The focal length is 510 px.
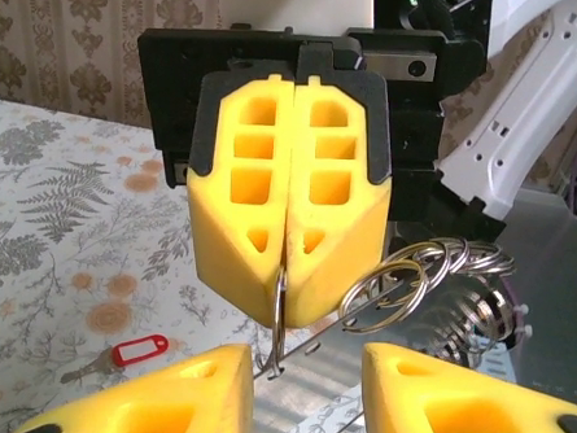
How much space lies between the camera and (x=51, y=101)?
0.828 m

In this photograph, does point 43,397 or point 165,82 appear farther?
point 43,397

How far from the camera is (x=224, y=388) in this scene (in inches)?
2.99

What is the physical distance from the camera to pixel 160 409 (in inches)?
2.93

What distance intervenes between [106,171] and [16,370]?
0.297 meters

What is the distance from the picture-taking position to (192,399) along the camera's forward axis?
7.3 cm

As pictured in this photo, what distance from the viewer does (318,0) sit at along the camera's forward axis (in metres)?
0.160

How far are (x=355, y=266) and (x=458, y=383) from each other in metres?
0.051

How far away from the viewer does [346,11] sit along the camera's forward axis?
16.3 centimetres

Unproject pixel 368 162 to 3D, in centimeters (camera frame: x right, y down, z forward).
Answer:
(2.0, -1.4, 12.5)

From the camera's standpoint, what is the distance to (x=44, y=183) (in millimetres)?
618

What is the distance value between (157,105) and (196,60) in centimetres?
2.2

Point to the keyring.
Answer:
[398,281]

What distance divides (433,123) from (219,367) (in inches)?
4.71

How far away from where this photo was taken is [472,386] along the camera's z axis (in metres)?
0.073

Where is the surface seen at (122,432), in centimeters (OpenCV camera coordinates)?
(-2.4, 3.1, 7.4)

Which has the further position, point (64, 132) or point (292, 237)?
point (64, 132)
